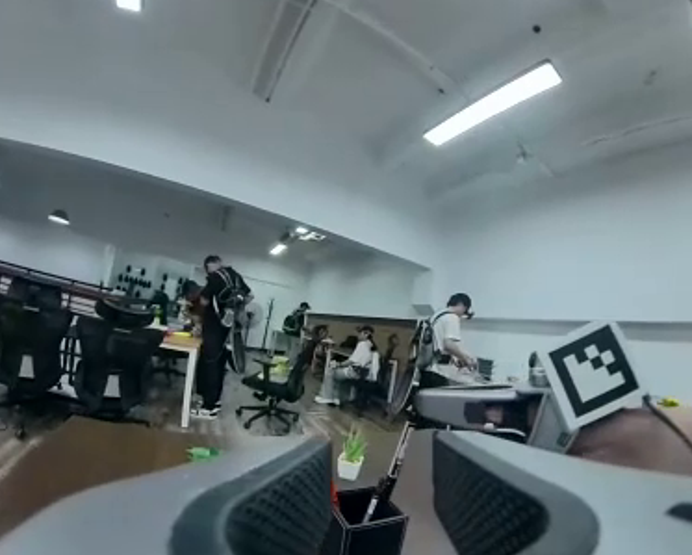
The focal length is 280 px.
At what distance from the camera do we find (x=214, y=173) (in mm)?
2628

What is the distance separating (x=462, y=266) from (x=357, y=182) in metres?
1.725

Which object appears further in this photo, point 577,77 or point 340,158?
point 340,158

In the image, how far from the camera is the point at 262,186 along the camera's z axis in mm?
2836

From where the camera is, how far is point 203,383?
8.276 feet

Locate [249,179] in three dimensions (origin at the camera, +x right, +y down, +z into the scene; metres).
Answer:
(-1.000, -1.010, 2.779)

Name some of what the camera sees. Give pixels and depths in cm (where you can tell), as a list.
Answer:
- holder [362, 544]: 25.9 cm
- black pen [392, 474]

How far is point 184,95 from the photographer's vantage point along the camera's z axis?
248.3 centimetres

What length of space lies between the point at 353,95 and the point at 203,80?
1.624 metres

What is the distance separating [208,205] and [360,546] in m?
5.718

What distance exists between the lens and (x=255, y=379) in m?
2.634

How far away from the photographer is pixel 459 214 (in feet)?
12.075

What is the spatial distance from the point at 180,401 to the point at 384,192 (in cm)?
344.3

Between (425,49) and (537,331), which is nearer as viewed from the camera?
(425,49)

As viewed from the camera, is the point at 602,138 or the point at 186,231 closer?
the point at 602,138

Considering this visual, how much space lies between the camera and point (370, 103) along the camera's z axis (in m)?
2.752

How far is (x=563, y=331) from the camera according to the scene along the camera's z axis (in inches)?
89.61

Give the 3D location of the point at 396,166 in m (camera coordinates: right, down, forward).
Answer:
(0.617, -1.429, 3.410)
